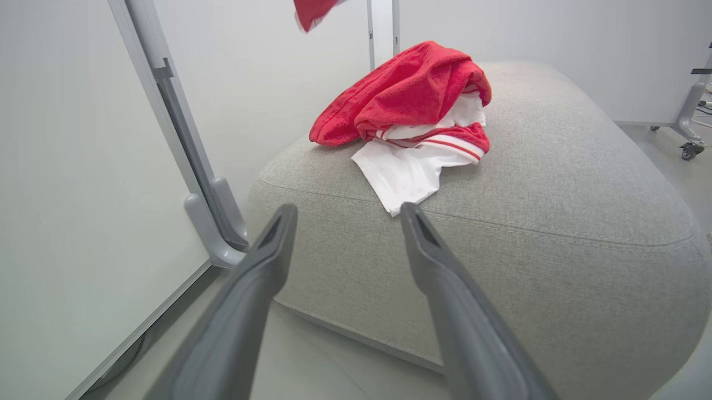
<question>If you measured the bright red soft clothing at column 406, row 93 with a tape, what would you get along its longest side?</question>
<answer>8.8in</answer>
